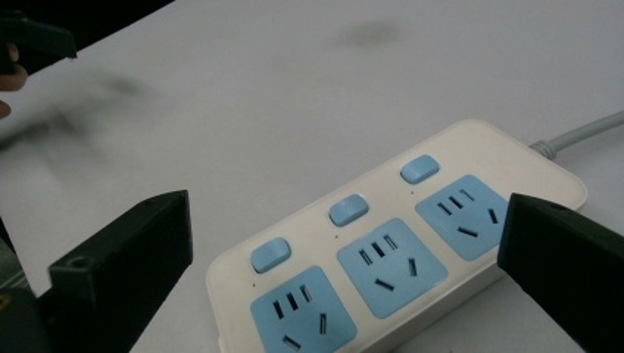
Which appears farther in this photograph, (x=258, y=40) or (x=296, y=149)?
(x=258, y=40)

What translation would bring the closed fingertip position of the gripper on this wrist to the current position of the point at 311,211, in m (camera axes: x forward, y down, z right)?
(0.048, 0.011, -0.009)

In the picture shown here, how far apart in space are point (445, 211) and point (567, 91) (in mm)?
143

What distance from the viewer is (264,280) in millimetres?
142

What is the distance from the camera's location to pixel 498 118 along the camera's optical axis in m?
0.207

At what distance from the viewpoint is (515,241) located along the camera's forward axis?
8.1 cm

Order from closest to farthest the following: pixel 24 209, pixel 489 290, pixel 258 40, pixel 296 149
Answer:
pixel 489 290, pixel 296 149, pixel 24 209, pixel 258 40

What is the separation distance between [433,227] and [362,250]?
1.27 inches

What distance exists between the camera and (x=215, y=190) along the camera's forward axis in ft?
0.747

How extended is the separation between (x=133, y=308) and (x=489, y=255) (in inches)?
4.88

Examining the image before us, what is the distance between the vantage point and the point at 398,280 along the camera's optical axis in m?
0.128

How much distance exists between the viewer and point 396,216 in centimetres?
14.7

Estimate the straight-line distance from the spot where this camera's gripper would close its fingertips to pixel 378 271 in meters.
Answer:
0.043

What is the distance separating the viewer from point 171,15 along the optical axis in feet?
1.650

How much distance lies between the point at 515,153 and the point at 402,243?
74mm

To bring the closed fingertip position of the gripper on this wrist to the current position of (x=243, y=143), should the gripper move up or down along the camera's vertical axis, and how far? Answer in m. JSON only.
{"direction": "up", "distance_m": 0.033}

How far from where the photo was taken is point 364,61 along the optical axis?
0.944 ft

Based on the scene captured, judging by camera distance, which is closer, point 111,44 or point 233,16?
point 233,16

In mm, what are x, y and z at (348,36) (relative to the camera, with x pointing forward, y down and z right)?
(323, -142, 37)

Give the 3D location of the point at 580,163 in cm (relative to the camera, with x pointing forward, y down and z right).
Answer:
(17.3, -0.7, 14.7)

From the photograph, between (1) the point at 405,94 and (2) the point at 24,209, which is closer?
(1) the point at 405,94

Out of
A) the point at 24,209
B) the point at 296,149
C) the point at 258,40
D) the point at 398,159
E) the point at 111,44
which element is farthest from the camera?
the point at 111,44

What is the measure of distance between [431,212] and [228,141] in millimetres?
173

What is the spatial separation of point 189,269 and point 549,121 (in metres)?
0.237

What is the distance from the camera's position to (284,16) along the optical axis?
1.281 ft

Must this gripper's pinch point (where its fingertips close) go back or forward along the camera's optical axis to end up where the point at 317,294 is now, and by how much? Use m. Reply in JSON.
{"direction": "forward", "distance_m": 0.019}

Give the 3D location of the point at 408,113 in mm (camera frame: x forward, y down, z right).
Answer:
(230, -45, 70)
